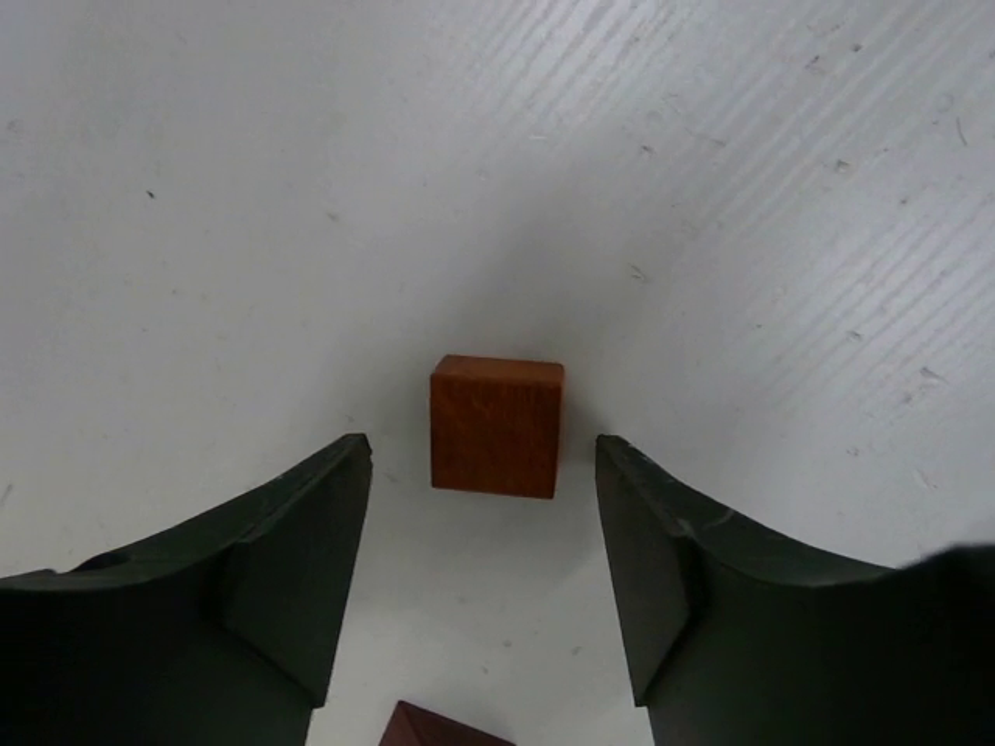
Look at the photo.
Query: Tell me: which way should the gripper move sideways to line up with the dark brown cube seen at (x=412, y=721), left or right?
Result: left
Query: What 3D move in camera directions (left/right, up/down, forward/back) takes the dark brown cube seen at (x=412, y=721) to the position of the reddish-orange block seen at (x=495, y=407)? No need to be exact.
Result: 0.03 m right, 0.10 m up, 0.05 m back
